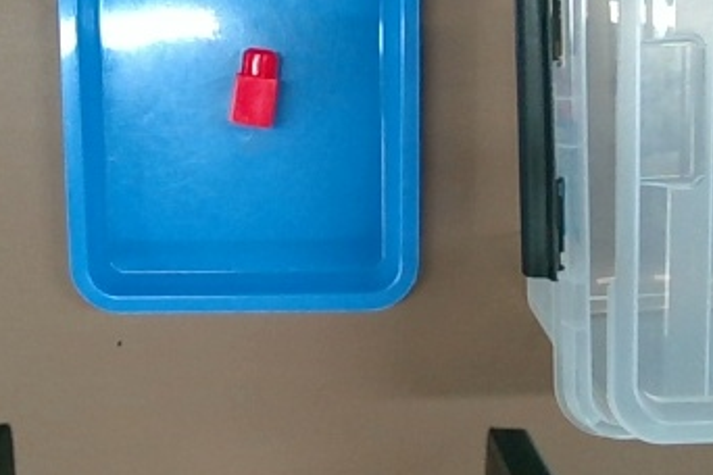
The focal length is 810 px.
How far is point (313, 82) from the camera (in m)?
0.622
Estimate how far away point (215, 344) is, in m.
0.645
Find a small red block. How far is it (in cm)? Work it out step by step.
Position in the image: (259, 88)
Endpoints: (252, 125), (262, 49)
Size in pixels = √((262 − 252)² + (125 − 49)²) = 77 px
Physical size ≈ 5.7 cm
Distance = focal length × physical size ÷ size in pixels = 810 × 5.7 ÷ 77 = 60.0 cm
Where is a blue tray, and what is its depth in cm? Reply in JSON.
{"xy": [128, 205], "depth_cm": 63.1}
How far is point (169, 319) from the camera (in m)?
0.642
